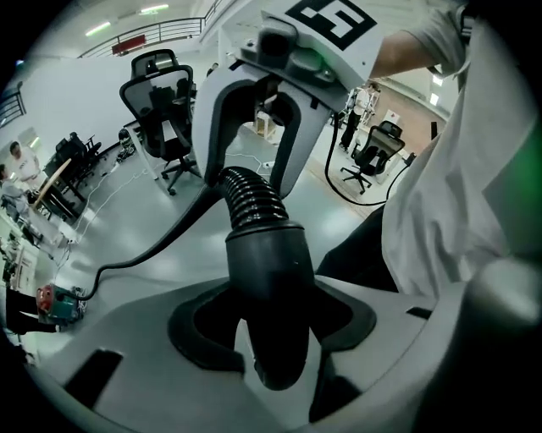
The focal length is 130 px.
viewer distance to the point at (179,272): 30 in.
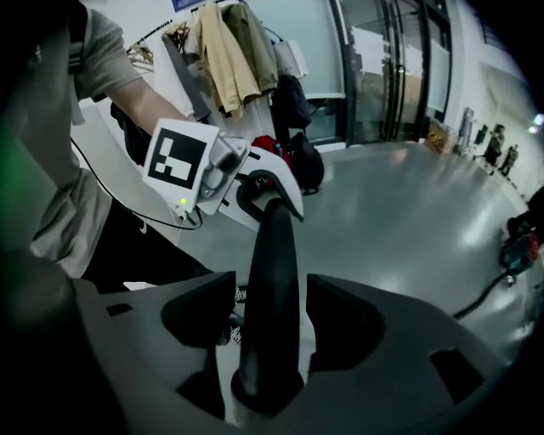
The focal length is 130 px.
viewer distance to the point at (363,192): 38 in.
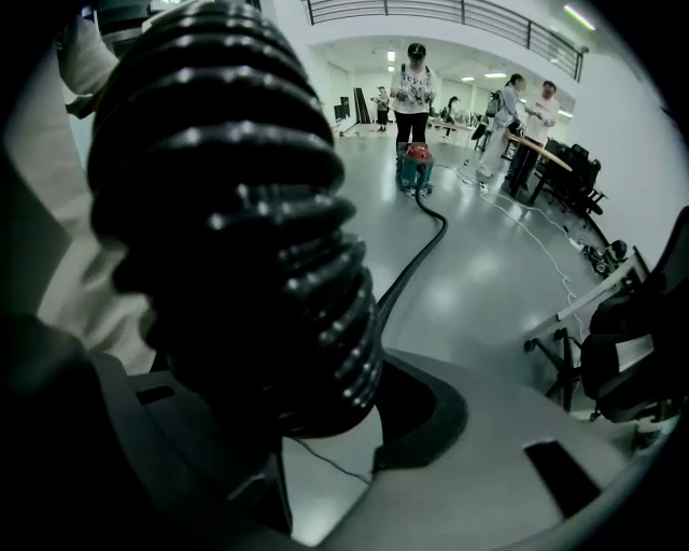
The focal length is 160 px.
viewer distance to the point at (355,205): 60 in.
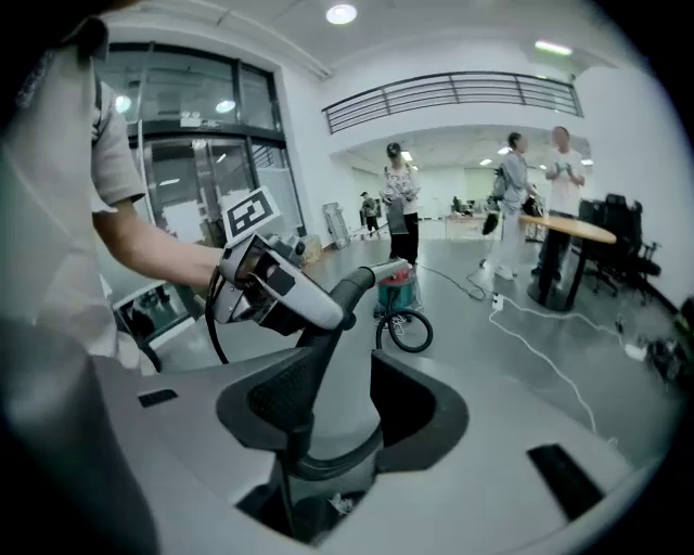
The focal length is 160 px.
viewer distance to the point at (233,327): 62 in.
